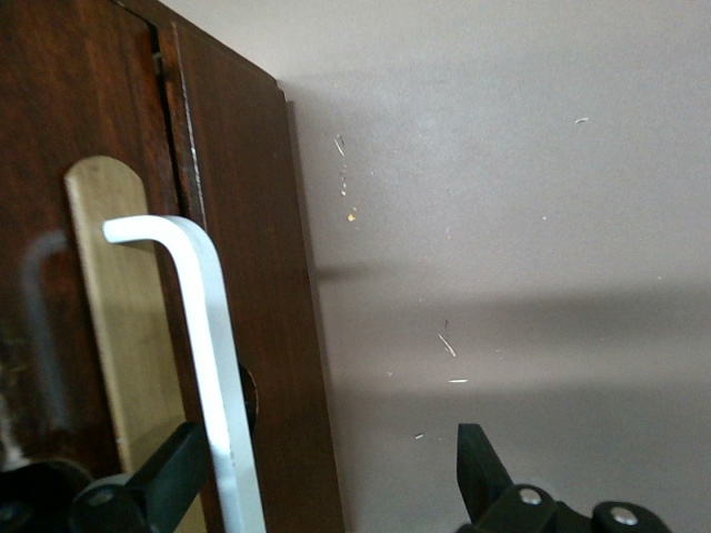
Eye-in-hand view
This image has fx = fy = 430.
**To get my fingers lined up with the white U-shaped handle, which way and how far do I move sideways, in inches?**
Probably 1.5 inches to the left.

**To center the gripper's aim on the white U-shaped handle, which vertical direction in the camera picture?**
Looks like up.

